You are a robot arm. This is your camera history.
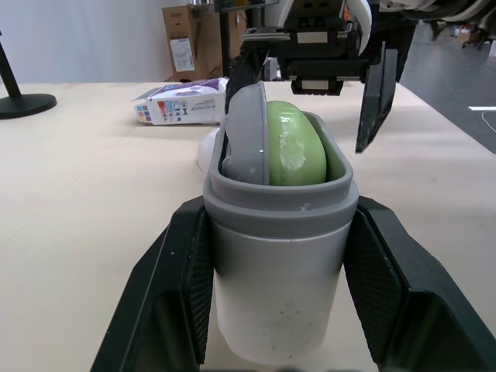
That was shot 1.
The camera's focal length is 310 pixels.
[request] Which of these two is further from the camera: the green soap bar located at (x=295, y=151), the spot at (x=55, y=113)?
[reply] The spot at (x=55, y=113)
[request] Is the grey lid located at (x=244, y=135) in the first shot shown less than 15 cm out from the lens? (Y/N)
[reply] Y
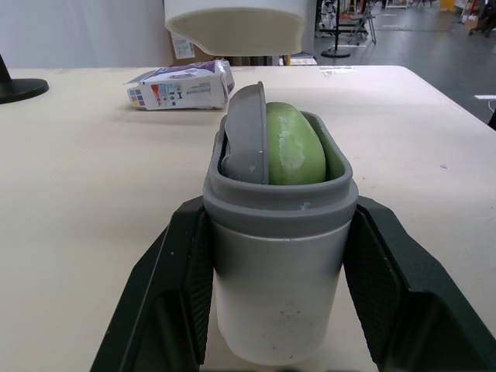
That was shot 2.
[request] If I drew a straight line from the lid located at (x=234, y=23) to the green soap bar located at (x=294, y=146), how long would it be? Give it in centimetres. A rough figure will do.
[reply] 4 cm
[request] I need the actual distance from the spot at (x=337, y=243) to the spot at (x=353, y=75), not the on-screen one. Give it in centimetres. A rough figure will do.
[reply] 45 cm
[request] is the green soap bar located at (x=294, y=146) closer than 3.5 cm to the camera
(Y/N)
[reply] N
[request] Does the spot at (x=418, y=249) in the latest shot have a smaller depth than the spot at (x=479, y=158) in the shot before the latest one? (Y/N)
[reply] Y
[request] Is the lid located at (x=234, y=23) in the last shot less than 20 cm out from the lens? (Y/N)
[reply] Y
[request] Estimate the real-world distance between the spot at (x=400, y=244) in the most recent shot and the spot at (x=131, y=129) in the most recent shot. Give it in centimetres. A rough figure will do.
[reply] 32 cm
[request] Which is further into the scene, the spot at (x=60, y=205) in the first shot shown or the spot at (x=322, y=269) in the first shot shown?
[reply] The spot at (x=60, y=205) in the first shot shown
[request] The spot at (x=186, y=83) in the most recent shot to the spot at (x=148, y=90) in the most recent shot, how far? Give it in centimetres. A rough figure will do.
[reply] 5 cm
